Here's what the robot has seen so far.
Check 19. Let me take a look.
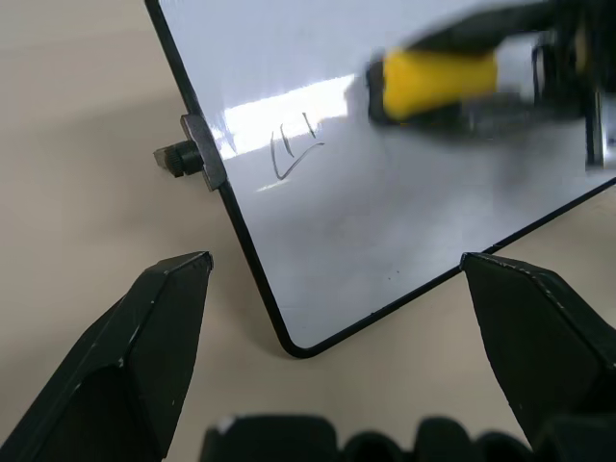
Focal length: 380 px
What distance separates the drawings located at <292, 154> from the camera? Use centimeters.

The drawings located at <292, 154> sits about 18.2 centimetres away.

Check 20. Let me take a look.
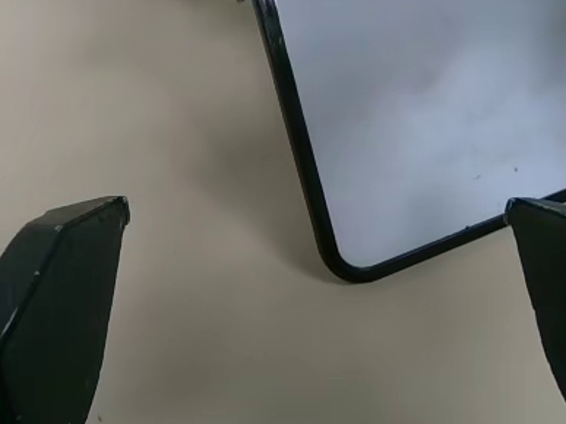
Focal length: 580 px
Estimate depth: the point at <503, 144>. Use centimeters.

19.0 centimetres from the camera.

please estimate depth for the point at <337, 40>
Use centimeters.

16.6 centimetres, roughly.

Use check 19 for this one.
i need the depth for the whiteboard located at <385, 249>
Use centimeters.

Looks like 20.3 centimetres.

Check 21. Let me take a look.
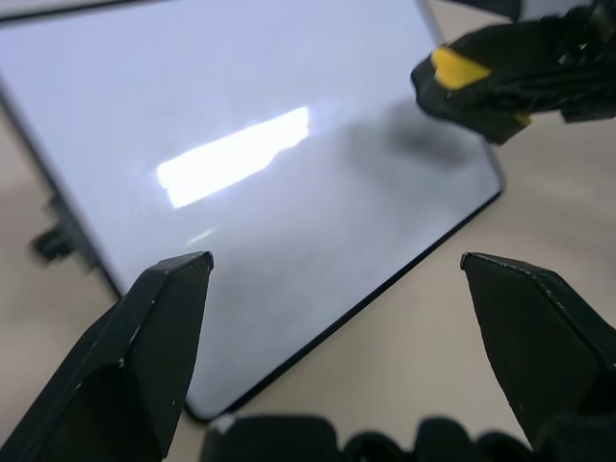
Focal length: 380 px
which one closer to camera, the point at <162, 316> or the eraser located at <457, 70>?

I'd say the point at <162, 316>.

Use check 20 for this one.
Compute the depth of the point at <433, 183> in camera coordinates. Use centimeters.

That's 18.5 centimetres.

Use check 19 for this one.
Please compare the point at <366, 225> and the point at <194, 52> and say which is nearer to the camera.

The point at <194, 52> sits closer.

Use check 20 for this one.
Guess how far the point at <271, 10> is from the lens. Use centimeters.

Looks like 15.9 centimetres.

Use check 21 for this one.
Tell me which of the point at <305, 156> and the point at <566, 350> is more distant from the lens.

It would be the point at <305, 156>.

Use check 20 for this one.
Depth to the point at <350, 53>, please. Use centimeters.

It's roughly 16.8 centimetres from the lens.

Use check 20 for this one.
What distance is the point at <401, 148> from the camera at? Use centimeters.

That's 17.9 centimetres.

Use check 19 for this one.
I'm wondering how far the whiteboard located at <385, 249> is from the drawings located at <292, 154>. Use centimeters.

roughly 7.0 centimetres

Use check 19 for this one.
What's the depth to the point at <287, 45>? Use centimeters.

Maybe 18.0 centimetres.

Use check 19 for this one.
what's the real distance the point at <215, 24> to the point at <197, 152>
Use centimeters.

Straight line: 5.9 centimetres.

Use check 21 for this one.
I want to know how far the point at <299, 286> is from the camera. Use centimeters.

Looks like 21.3 centimetres.

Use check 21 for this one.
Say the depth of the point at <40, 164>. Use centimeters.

About 16.2 centimetres from the camera.

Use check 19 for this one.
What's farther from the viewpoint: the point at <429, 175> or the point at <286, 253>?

It's the point at <429, 175>.

